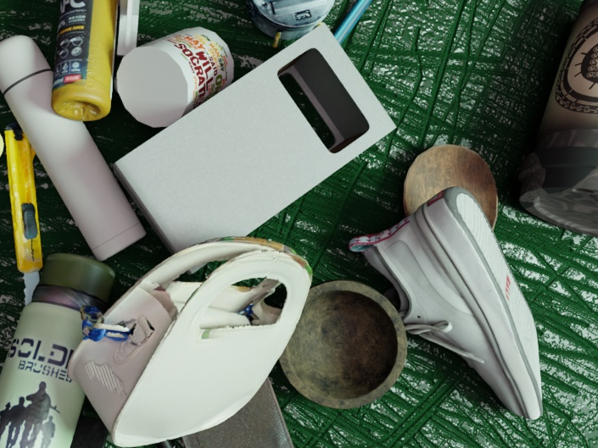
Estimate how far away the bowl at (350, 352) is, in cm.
75.5
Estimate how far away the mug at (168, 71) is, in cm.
73.4
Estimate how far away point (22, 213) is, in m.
0.730
